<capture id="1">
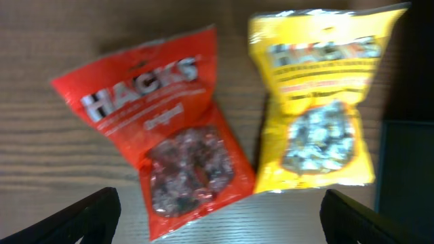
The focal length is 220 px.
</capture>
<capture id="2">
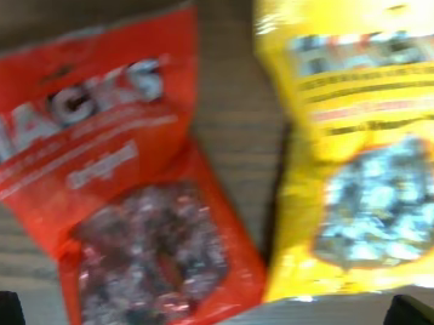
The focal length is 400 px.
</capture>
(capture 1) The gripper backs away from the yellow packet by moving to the left.
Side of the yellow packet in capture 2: right.
